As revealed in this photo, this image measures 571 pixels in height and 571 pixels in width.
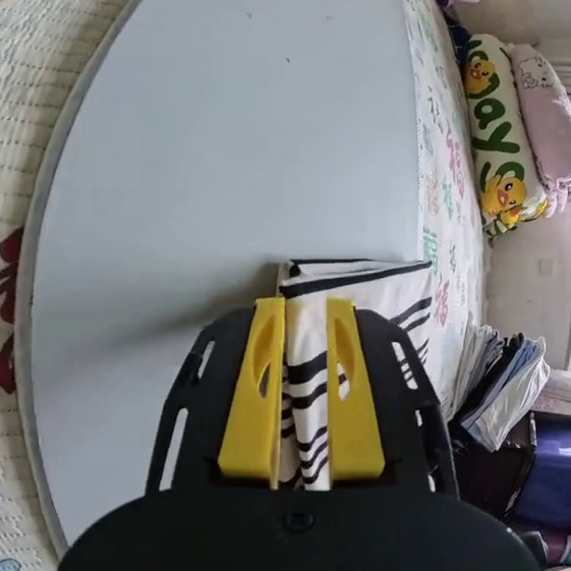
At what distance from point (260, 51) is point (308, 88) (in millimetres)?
53

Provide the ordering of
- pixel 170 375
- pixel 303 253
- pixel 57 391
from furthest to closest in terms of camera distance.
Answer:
pixel 303 253 → pixel 170 375 → pixel 57 391

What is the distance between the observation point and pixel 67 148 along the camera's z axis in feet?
0.318

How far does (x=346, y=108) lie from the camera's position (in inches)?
9.41

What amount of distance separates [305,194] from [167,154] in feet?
0.340

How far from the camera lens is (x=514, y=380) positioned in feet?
2.063

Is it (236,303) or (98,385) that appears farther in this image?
(236,303)

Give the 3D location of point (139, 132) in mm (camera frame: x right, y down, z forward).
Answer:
(-72, -74, 119)

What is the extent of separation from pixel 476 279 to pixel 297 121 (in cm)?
102.7

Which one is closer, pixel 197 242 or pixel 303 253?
pixel 197 242

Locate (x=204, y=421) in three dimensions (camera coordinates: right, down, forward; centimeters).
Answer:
(-2.3, 3.7, 7.1)

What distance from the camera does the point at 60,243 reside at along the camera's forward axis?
99mm

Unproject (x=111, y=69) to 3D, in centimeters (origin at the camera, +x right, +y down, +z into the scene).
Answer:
(-8.8, -10.7, 10.3)

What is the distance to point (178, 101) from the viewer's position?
0.131m

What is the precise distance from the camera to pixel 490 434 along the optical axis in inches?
25.21

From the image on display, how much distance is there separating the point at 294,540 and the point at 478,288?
1.221 meters

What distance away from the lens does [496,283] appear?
3.966ft

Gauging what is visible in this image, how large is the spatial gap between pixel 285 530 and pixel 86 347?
0.357ft

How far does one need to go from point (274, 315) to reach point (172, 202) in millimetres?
78

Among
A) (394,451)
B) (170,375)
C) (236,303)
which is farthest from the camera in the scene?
(236,303)

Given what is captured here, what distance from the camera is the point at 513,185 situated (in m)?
0.775

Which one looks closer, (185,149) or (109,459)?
(109,459)

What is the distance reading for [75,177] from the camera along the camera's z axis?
0.101 m
